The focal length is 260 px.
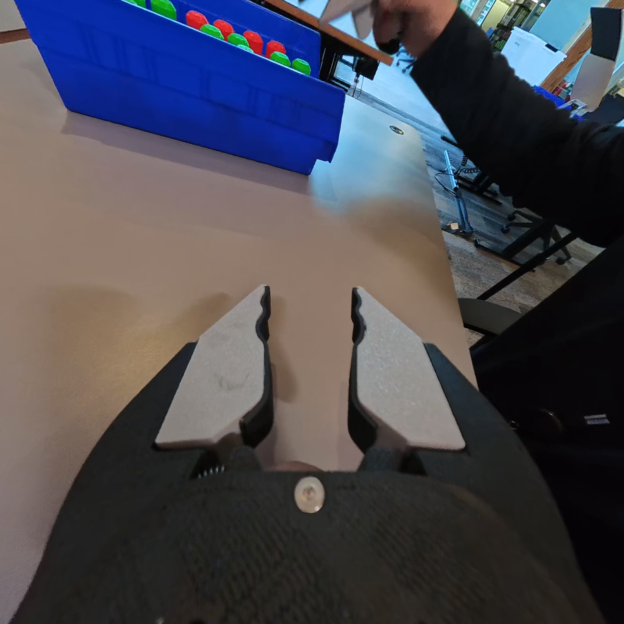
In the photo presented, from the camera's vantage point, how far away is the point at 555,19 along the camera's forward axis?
3809 millimetres

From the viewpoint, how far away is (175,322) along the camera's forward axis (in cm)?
18.5

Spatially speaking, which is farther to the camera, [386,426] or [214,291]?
[214,291]

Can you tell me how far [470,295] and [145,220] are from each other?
1.867m

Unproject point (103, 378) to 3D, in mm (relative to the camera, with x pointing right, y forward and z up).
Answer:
(-122, 153, -39)

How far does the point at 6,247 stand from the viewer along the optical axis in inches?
6.91

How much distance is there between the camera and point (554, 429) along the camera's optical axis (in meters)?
0.255

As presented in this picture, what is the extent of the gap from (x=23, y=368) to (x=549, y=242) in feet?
10.283

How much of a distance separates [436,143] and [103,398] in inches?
160.52

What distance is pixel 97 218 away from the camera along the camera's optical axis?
211 mm

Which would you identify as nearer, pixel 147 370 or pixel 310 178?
pixel 147 370

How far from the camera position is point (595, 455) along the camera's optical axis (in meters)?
0.225

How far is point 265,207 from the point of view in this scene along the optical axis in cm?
28.7

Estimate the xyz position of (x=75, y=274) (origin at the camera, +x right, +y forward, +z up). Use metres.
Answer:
(-0.163, 0.181, 0.026)

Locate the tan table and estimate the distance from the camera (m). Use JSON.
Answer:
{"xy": [169, 253], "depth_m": 0.215}

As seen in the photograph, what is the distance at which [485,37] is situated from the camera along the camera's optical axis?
33.5 cm

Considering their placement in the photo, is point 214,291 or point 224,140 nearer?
point 214,291

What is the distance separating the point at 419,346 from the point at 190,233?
8.67 inches
